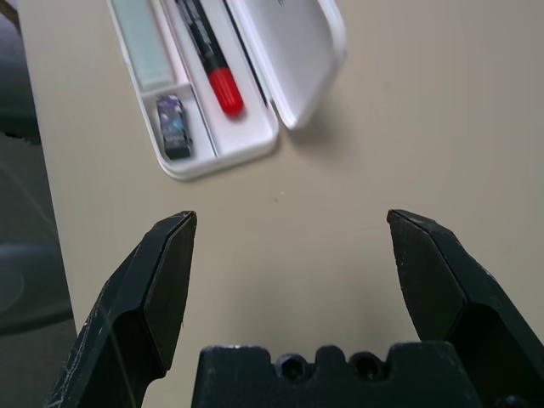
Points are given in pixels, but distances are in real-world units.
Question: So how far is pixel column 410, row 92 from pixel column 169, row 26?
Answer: Approximately 19.0 centimeters.

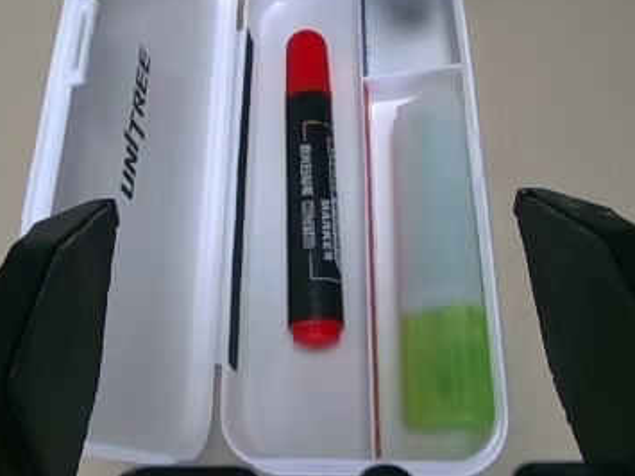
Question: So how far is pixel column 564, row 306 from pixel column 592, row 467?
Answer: Approximately 4.1 centimeters.

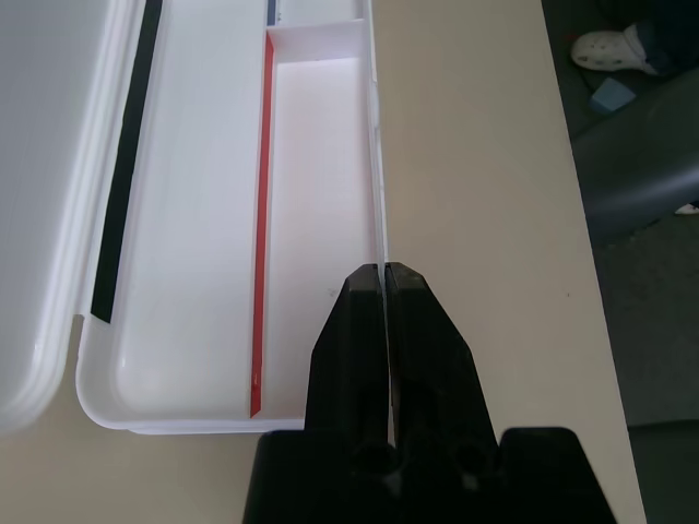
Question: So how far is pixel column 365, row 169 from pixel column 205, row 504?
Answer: Approximately 10.6 centimeters.

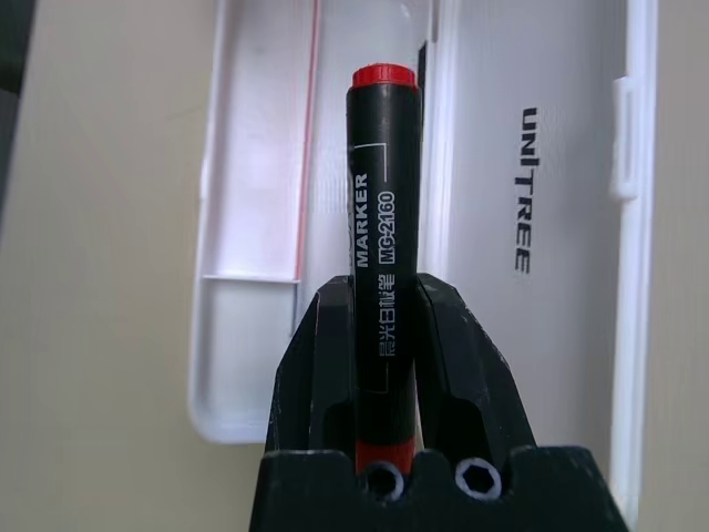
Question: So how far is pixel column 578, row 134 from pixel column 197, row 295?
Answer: Approximately 13.9 centimeters.

